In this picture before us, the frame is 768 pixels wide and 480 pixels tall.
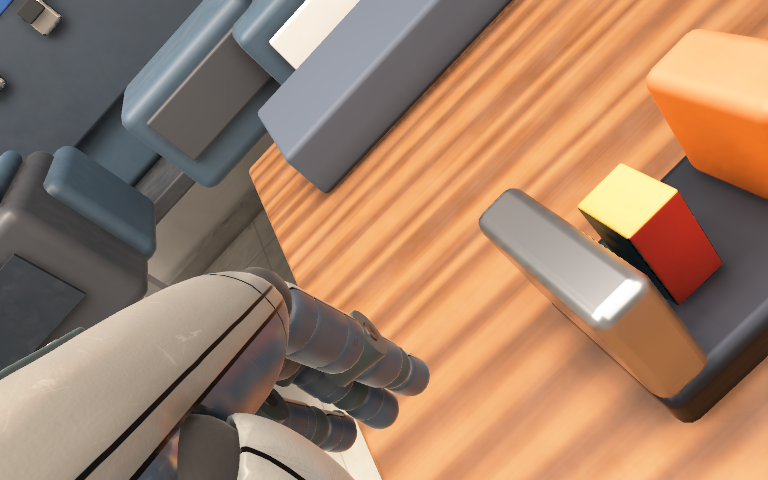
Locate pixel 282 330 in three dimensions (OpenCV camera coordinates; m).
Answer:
(-0.020, 0.017, 0.115)

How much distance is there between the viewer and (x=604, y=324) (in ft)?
0.991

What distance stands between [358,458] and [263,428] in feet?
5.212

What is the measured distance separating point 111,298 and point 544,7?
0.928m

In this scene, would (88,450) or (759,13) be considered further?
(759,13)

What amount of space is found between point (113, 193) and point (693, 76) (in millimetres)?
1261

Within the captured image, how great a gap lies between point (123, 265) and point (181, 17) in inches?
30.49

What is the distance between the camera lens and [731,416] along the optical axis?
14.03 inches

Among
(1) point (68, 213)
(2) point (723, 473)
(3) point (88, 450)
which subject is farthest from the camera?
(1) point (68, 213)

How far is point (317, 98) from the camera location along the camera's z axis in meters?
0.872

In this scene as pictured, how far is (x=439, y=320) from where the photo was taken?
56.9cm

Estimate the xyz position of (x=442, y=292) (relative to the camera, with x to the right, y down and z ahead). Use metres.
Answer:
(0.058, 0.052, 0.589)

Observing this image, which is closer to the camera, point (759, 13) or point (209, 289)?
point (209, 289)

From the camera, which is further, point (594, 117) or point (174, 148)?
point (174, 148)

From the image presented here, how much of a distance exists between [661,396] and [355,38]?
0.722 meters

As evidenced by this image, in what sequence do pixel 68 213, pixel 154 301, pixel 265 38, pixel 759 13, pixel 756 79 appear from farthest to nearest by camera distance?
pixel 68 213
pixel 265 38
pixel 759 13
pixel 756 79
pixel 154 301

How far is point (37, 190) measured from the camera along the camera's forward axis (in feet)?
3.744

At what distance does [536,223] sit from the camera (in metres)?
0.368

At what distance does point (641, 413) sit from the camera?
1.288 feet

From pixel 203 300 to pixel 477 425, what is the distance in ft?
1.337

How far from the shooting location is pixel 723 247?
15.28 inches

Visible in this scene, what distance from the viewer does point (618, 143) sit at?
1.794ft

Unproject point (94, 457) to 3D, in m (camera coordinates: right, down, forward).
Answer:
(-0.031, 0.023, 0.064)
